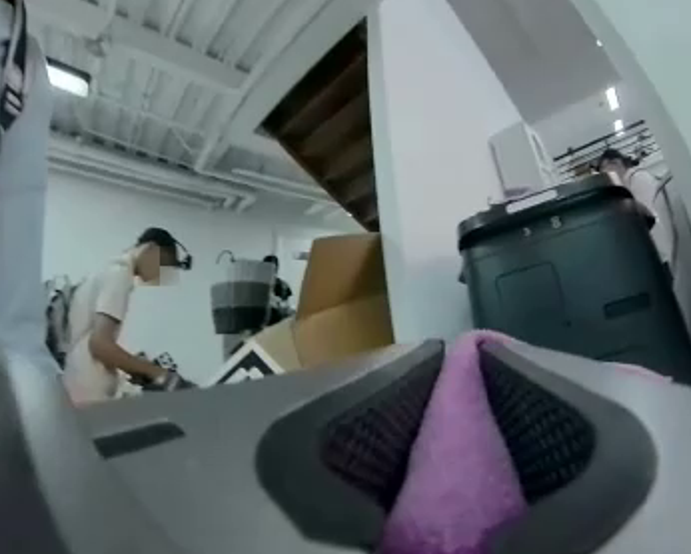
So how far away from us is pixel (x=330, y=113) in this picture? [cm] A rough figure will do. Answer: About 218 cm
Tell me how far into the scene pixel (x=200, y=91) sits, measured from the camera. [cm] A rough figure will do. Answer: About 218 cm
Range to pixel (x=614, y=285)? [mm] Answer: About 519 mm
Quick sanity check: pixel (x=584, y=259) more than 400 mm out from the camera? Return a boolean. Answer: True
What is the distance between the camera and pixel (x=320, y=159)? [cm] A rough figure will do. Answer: About 264 cm
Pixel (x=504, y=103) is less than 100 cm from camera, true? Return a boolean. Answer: False
